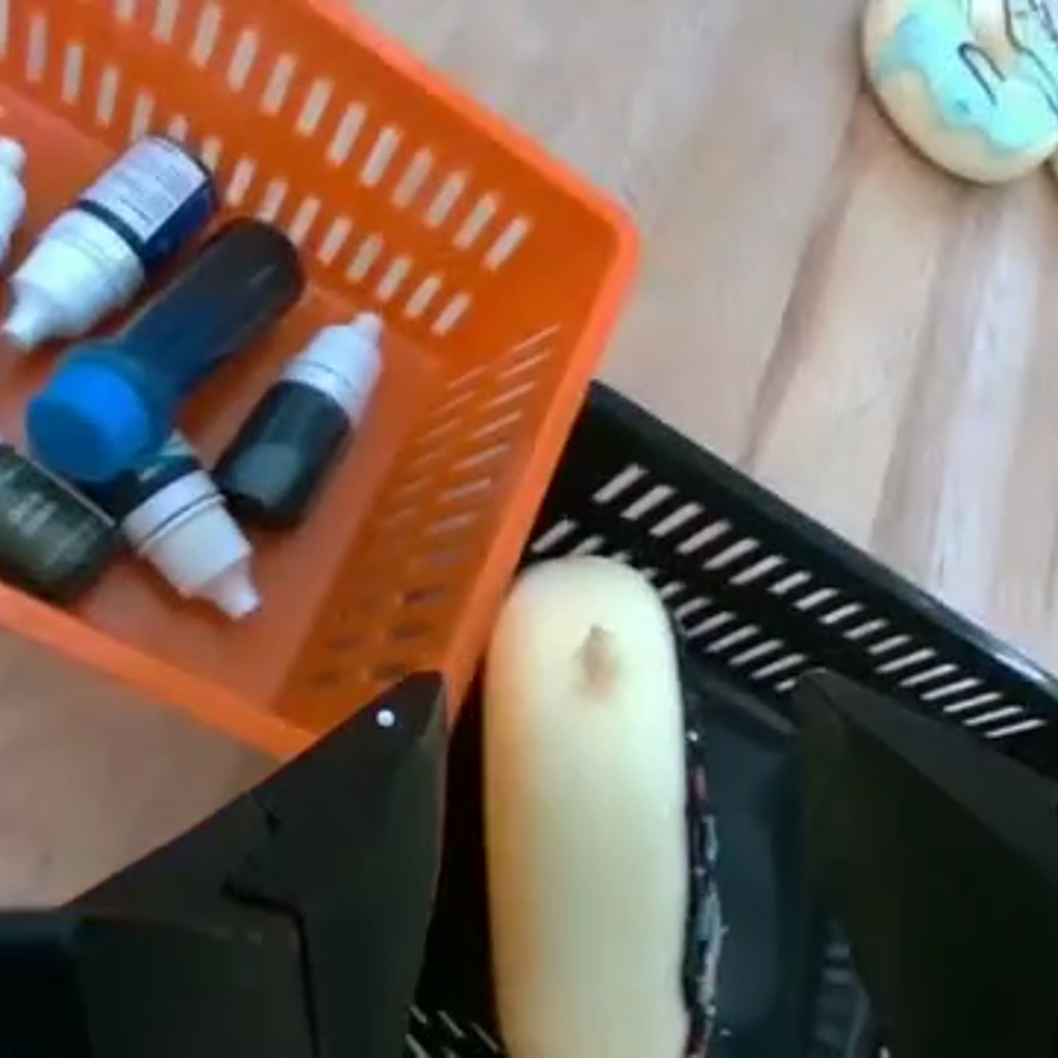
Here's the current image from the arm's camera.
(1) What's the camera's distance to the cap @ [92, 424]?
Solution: 14.3 centimetres
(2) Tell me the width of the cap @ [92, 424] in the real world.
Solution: 1.7 centimetres
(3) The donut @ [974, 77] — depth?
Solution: 30.5 centimetres
